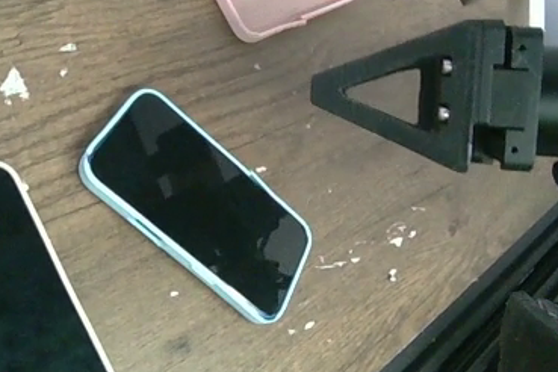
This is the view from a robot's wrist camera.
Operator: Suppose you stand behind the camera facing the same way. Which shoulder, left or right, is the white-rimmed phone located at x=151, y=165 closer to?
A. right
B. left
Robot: B. left
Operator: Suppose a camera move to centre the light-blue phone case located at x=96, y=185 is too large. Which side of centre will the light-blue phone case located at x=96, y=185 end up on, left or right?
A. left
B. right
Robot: B. right
